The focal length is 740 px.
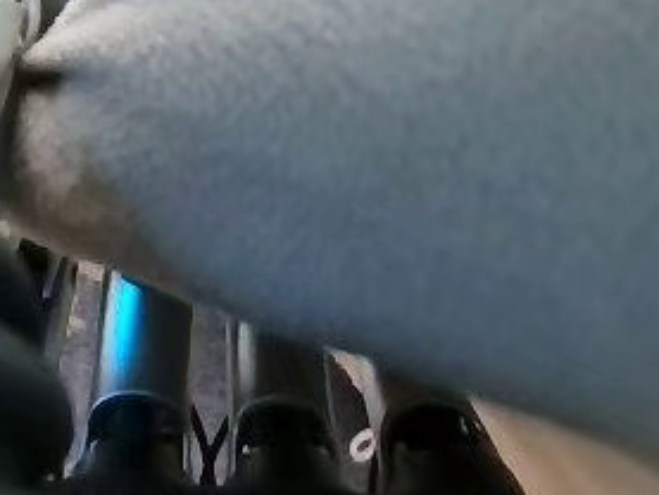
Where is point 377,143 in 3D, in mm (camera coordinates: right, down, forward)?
(4, -10, 70)

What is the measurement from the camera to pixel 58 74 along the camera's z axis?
0.081 m

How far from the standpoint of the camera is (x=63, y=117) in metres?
0.080

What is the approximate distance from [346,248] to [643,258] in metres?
0.024

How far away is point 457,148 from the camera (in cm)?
6.9

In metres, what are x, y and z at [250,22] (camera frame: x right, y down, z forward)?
(-0.008, -0.023, 0.072)

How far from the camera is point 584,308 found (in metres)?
0.072

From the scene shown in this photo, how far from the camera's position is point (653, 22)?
0.065m

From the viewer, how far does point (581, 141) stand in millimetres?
67

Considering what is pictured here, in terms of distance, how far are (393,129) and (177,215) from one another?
0.024m

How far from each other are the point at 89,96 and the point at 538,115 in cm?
4.6

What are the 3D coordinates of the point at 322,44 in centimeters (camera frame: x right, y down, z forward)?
(0.0, -1.9, 7.0)

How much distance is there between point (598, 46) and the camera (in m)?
0.066

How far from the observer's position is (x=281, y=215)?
7.4cm

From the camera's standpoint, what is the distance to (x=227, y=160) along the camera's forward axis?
74 mm
